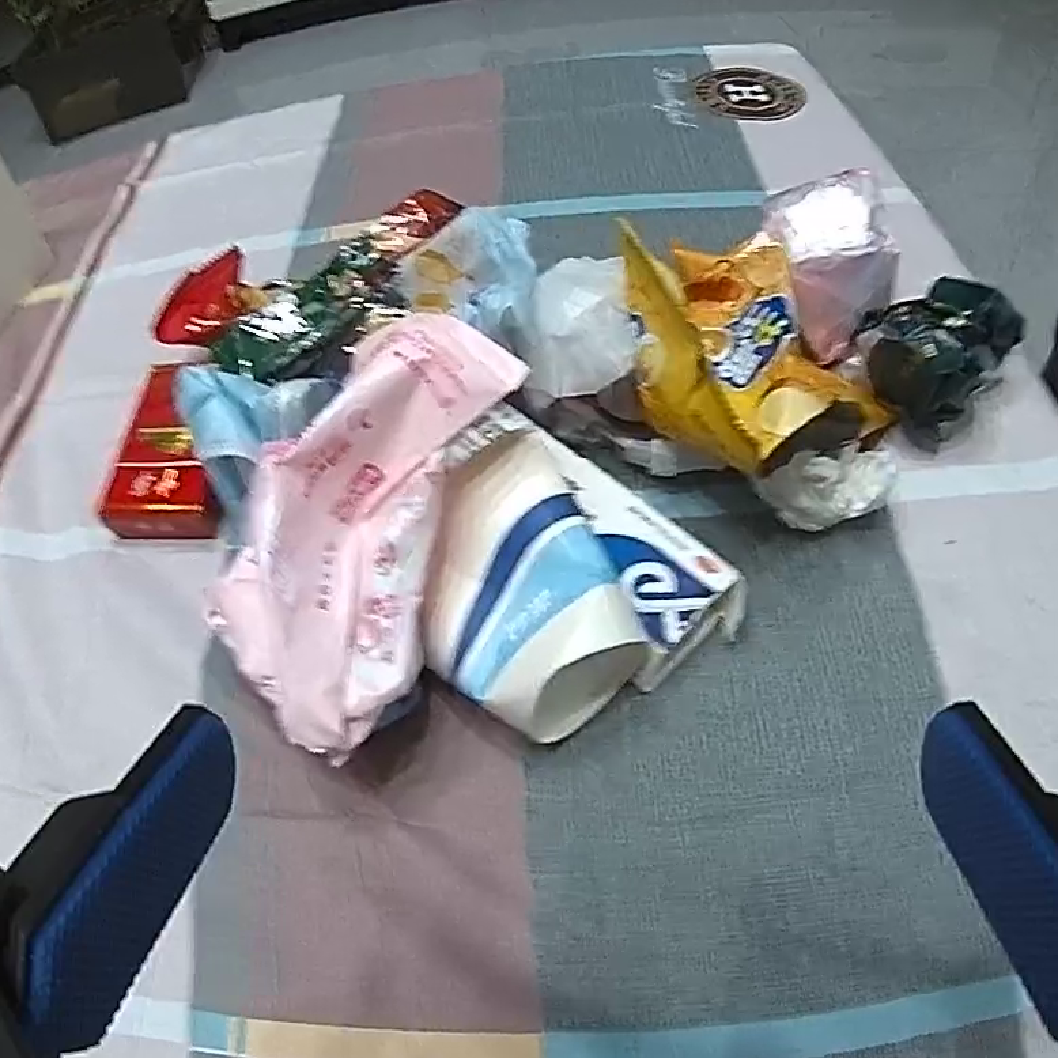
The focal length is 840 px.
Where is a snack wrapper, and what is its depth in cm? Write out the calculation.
Pixel: (726, 380)
Edges: (641, 398), (790, 301)
Size in the image = √((790 - 641)² + (398 - 301)²) = 178 px
True size ≈ 6.4 cm
Depth = focal length · true size / size in the image = 840 · 6.4 / 178 = 30.2 cm
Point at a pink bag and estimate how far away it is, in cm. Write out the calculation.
Pixel: (318, 607)
Edges: (252, 487), (430, 551)
Size in the image = √((430 - 252)² + (551 - 487)²) = 189 px
True size ≈ 5.8 cm
Depth = focal length · true size / size in the image = 840 · 5.8 / 189 = 25.8 cm
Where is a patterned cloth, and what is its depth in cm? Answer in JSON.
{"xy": [658, 986], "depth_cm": 22.6}
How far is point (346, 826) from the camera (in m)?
0.263
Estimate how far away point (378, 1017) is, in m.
0.222
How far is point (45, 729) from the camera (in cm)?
28.5
